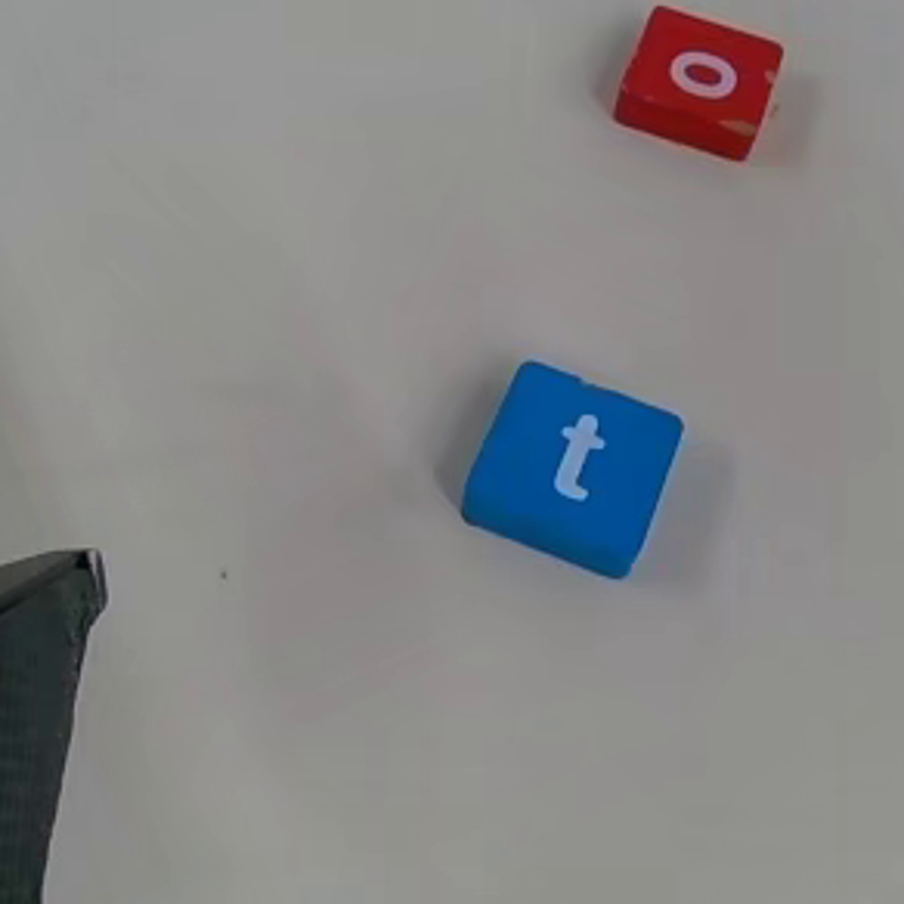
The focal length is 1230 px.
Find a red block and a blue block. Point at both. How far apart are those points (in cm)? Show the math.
Red block: pixel (701, 78), depth ~ 26.4 cm
Blue block: pixel (568, 475), depth ~ 21.3 cm
Gap across the image ~ 9.2 cm
Depth gap = 26.4 - 21.3 = 5.1 cm
Distance = sqrt(gap across the image**2 + depth gap**2) = sqrt(9.2**2 + 5.1**2) = 10.5 cm
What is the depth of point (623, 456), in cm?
21.5
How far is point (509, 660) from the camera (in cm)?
20.6
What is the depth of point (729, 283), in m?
0.253
